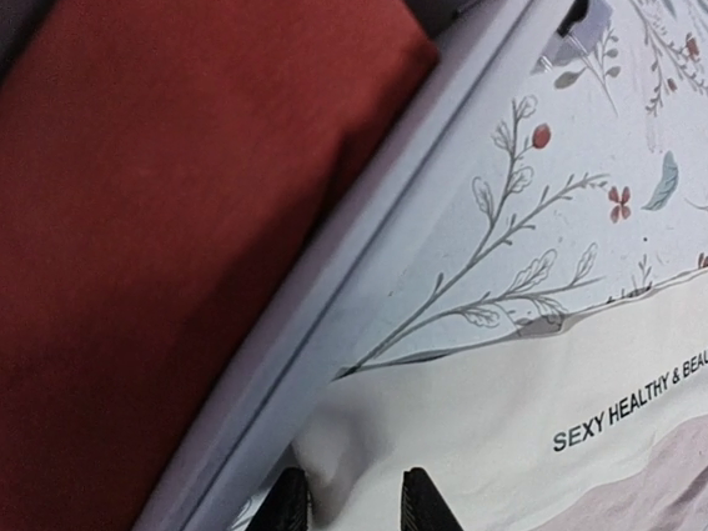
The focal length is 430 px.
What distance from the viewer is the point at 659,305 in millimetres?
130

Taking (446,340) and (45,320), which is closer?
(45,320)

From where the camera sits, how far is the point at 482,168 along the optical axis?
0.10m

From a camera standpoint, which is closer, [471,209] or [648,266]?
[471,209]

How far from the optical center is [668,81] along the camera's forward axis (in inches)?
4.60

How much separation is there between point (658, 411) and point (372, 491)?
0.13 m

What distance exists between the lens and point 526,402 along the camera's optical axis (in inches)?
4.60

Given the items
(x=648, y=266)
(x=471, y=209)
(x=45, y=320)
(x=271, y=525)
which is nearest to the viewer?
(x=45, y=320)

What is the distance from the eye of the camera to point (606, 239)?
0.381ft

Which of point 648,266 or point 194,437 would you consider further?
point 648,266

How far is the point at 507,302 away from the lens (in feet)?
0.36

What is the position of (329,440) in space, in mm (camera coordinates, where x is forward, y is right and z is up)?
(100, -6, -44)

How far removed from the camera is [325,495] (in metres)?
0.10

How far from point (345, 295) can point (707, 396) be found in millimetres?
220

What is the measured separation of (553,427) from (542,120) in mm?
96

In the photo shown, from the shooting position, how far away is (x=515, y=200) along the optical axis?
4.11 inches

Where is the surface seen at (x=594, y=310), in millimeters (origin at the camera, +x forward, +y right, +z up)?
(119, 76, -14)

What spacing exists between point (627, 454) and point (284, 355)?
16.8cm

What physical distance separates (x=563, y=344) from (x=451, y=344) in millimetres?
41

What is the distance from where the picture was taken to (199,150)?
0.135ft

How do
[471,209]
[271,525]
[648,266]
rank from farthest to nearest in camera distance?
[648,266] > [471,209] > [271,525]

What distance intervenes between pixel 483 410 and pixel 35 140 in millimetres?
118

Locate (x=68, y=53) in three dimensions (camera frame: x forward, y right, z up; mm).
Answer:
(36, -32, 24)
